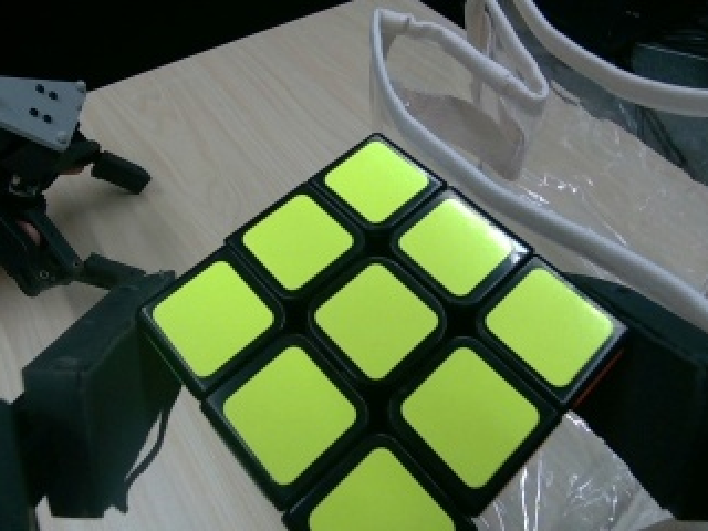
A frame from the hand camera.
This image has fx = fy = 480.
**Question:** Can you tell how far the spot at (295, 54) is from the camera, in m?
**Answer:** 0.514

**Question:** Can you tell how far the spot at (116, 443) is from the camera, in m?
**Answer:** 0.068

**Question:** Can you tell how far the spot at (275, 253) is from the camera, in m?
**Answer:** 0.076

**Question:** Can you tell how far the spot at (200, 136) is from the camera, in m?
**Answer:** 0.432

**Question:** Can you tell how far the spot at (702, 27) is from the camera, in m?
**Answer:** 1.813

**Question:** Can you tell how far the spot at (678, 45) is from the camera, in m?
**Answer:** 1.735

